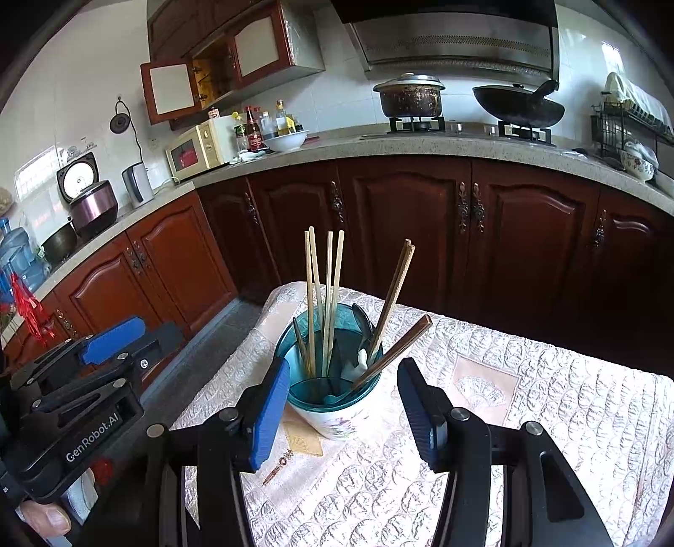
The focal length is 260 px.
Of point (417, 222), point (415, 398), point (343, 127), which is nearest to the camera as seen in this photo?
point (415, 398)

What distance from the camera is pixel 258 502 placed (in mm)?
241

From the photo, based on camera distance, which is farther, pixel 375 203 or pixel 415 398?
pixel 375 203

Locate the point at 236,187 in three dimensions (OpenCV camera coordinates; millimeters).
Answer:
(-432, -469, 953)

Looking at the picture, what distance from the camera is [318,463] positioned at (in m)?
0.283

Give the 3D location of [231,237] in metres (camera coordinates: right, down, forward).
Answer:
(-0.535, -0.302, 1.176)

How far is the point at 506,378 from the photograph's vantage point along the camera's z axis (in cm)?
29.4

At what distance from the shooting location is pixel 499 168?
0.516 metres

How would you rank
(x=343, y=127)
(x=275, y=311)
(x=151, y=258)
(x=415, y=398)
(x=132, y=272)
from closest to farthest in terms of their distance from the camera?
(x=415, y=398) → (x=275, y=311) → (x=132, y=272) → (x=151, y=258) → (x=343, y=127)

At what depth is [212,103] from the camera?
1014 millimetres

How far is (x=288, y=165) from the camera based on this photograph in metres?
0.781

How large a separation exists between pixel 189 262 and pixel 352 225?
0.851m

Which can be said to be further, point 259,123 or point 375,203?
point 259,123

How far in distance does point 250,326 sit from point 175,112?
1306 mm

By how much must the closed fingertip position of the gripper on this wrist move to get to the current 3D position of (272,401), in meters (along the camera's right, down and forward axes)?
(-0.028, 0.004, -0.034)

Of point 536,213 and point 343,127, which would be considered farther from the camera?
point 343,127

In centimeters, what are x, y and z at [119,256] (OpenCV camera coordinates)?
(-93.1, -18.3, 79.5)

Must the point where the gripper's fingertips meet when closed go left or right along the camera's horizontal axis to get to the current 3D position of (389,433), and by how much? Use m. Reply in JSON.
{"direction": "right", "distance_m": 0.063}

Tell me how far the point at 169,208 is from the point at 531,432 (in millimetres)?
1329

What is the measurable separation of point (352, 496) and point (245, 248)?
115.0 centimetres

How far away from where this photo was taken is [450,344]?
347 millimetres

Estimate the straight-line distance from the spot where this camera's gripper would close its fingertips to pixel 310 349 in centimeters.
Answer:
18.4

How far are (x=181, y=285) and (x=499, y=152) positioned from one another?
4.527ft

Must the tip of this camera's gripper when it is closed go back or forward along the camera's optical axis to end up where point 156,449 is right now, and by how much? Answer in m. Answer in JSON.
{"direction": "back", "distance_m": 0.070}

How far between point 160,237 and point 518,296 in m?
1.452

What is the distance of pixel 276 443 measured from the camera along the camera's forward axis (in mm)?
310

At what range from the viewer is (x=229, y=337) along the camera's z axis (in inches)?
51.26
